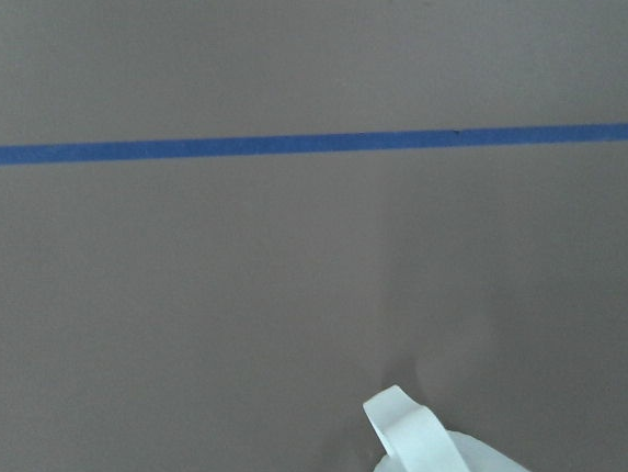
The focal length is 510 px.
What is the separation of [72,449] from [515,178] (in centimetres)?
26.0

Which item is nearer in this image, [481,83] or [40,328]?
[40,328]

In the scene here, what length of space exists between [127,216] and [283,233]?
0.258 ft

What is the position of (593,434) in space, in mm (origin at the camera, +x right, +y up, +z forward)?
(141, -100, 255)

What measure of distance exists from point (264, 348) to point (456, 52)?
19.1 centimetres

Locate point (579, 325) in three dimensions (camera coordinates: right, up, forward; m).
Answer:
(0.138, -0.046, 0.263)

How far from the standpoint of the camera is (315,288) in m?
0.258

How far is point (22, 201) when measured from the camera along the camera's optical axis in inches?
10.12

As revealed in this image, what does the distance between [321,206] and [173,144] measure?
83 millimetres

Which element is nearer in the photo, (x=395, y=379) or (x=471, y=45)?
(x=395, y=379)

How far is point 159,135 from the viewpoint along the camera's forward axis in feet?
0.872

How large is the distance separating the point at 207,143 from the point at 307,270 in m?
0.084

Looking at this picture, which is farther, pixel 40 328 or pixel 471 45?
pixel 471 45

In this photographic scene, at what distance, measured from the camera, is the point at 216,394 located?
24.8 centimetres

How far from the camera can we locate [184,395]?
0.248m

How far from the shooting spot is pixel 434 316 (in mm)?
259

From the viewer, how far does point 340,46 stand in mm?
279

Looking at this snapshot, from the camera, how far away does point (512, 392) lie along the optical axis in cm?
25.6

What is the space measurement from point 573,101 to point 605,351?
137mm

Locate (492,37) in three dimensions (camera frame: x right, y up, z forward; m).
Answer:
(0.101, 0.112, 0.285)

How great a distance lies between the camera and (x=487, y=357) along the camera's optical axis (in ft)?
0.845
